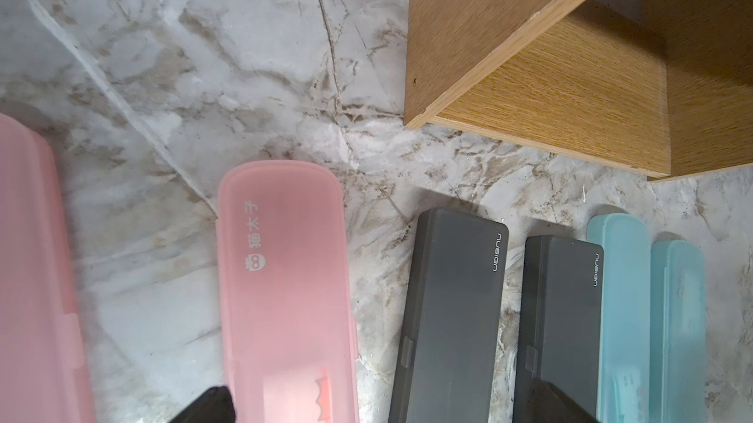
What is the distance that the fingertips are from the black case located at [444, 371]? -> It's 129 mm.
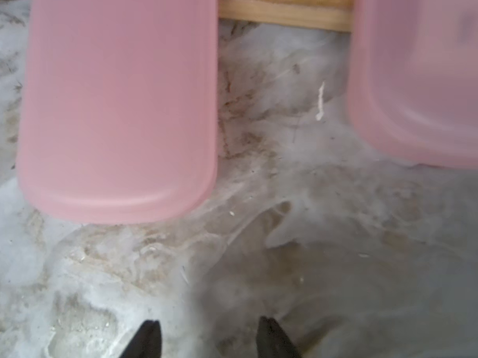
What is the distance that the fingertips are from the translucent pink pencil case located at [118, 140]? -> It's 72 mm.
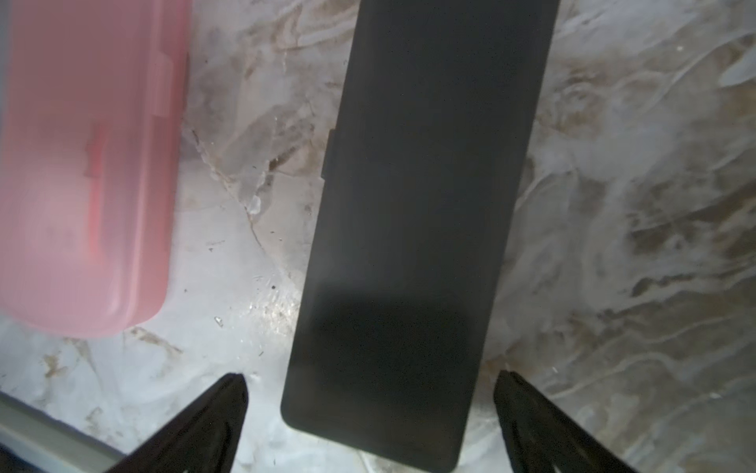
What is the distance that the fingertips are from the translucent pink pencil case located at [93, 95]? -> It's 165 mm.
